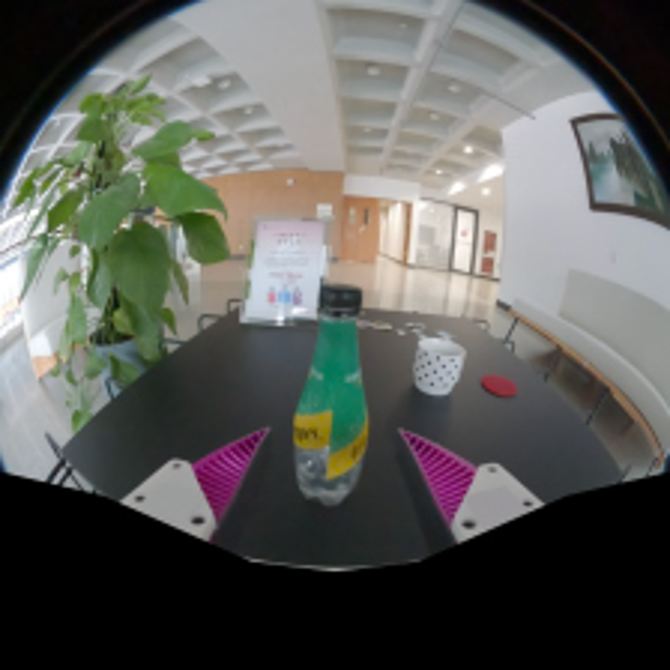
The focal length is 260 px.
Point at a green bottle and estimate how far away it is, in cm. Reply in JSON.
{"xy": [330, 414], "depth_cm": 18.2}
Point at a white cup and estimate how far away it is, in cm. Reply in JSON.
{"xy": [438, 363], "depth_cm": 40.9}
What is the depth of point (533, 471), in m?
0.237
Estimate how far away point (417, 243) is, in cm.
751.4
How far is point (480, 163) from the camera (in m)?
4.202
